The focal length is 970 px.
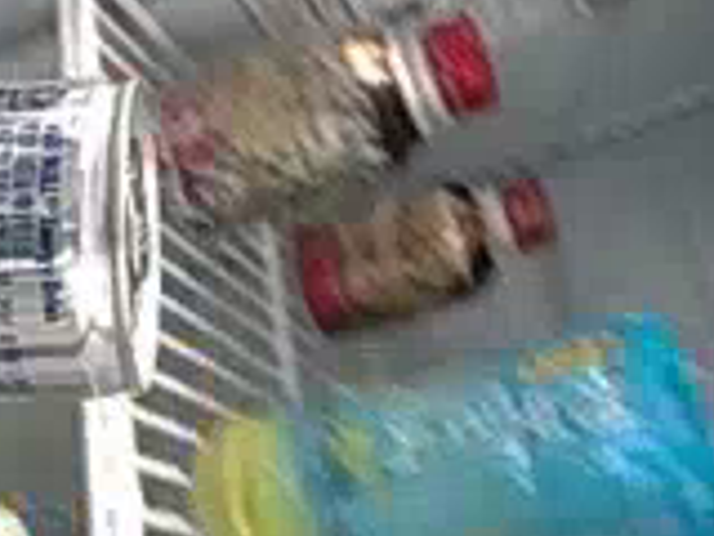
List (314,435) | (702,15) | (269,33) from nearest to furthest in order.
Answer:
(314,435)
(269,33)
(702,15)

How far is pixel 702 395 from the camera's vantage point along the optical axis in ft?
0.99

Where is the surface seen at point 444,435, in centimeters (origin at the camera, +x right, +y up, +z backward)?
(2.5, -5.1, -30.9)

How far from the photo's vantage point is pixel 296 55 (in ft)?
1.19

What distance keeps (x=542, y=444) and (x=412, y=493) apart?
4.2 centimetres

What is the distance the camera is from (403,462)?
1.017 ft

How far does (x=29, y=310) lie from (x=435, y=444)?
0.19 m

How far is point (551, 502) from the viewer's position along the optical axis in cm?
30.0

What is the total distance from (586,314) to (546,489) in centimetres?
32.6

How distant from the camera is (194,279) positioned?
0.39m

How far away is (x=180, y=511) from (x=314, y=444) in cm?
5.1

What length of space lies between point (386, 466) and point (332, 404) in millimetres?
32

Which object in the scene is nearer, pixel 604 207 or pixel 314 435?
pixel 314 435

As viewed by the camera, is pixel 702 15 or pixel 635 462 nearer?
pixel 635 462

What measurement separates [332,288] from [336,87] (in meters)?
0.16

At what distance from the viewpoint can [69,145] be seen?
13.9cm

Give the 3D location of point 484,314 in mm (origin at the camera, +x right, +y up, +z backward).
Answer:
(75, -29, -629)

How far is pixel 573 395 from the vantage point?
301mm

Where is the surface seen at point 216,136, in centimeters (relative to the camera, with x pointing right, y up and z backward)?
(-5.4, 5.0, -36.4)

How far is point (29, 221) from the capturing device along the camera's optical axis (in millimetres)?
135

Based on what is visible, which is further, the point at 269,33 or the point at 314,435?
the point at 269,33

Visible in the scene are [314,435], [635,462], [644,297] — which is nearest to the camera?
[635,462]

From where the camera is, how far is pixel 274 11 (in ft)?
1.49
